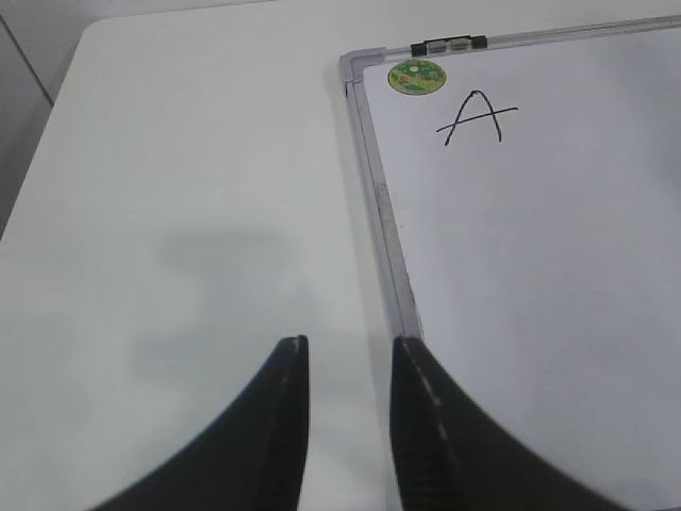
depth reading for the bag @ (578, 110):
No bag visible.
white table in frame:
Yes.
